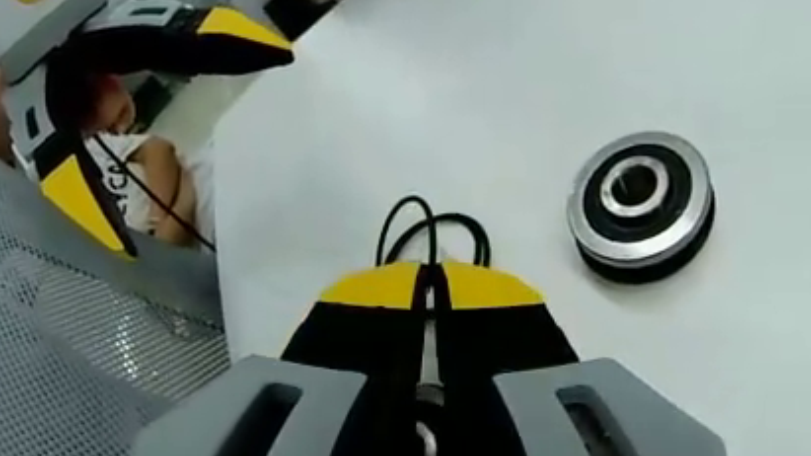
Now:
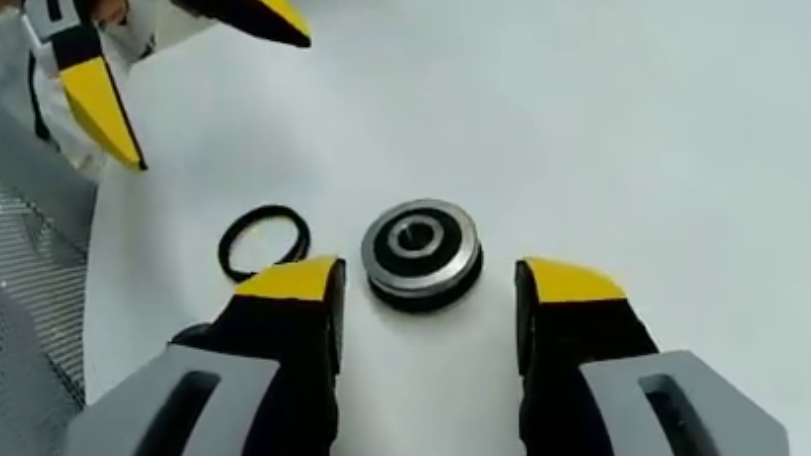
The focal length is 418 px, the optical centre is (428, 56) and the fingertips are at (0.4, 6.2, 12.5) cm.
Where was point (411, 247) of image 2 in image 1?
[631, 202]
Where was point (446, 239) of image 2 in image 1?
[674, 182]
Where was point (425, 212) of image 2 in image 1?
[635, 151]
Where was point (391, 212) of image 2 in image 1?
[592, 163]
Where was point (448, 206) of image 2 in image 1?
[658, 137]
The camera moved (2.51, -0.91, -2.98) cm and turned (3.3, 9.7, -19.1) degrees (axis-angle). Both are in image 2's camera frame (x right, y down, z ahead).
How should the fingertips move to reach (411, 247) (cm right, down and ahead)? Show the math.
In image 1: (631, 202)
Lens distortion: too large to triangulate
Depth: about 13.1 cm
Right of the camera: about -0.6 cm
Down from the camera: about 6.5 cm
Offset = (right, down, depth) - fingertips = (-0.6, 6.5, 13.1) - (0.4, 6.2, 12.5) = (-1.0, 0.3, 0.6) cm
If I closed now, would that point be between the fingertips? maybe
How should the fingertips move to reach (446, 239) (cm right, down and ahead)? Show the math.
In image 1: (674, 182)
Lens distortion: too large to triangulate
Depth: about 13.1 cm
Right of the camera: about 0.6 cm
Down from the camera: about 6.2 cm
Offset = (right, down, depth) - fingertips = (0.6, 6.2, 13.1) - (0.4, 6.2, 12.5) = (0.2, 0.0, 0.6) cm
If I closed now, would that point be between the fingertips? maybe
